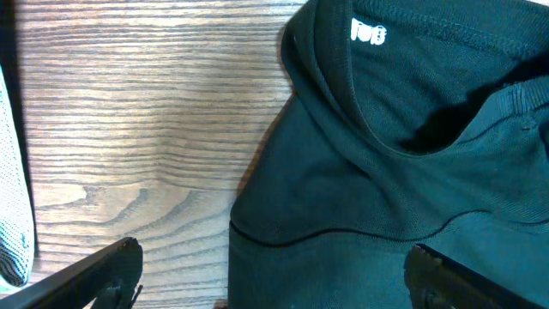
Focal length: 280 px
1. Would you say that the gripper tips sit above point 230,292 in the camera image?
Yes
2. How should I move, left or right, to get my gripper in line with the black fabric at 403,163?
Right
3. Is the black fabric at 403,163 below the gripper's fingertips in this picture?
No
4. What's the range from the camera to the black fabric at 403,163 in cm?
Approx. 14.7 centimetres
